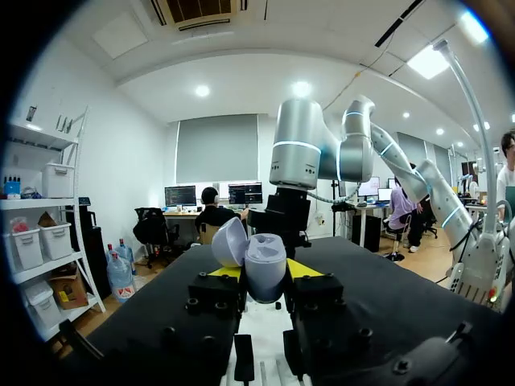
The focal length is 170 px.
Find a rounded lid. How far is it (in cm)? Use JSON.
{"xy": [227, 242], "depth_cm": 10.0}
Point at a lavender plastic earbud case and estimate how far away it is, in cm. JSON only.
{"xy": [265, 259], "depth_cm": 9.6}
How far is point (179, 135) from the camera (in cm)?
287.1
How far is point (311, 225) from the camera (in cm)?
300.7
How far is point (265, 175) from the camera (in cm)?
295.5
